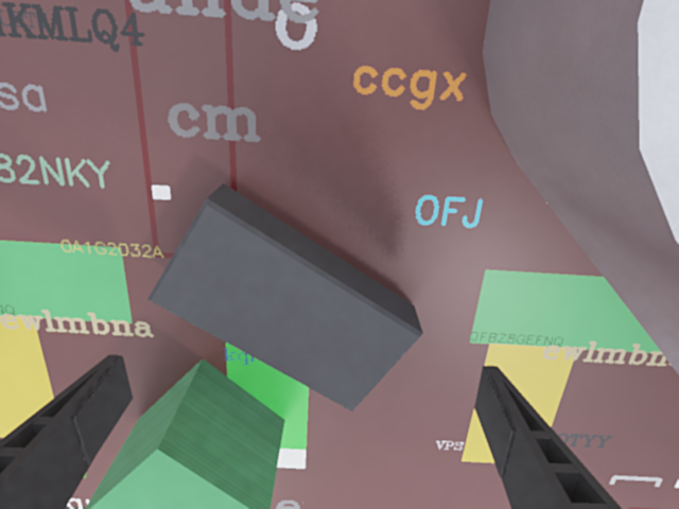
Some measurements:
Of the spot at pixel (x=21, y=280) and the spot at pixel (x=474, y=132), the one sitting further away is the spot at pixel (x=21, y=280).
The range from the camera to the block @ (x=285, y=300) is 13.6cm.
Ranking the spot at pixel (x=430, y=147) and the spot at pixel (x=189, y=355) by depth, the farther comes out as the spot at pixel (x=189, y=355).
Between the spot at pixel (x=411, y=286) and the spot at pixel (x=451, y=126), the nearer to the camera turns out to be the spot at pixel (x=451, y=126).
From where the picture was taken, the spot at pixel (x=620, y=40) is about 6.5cm away.
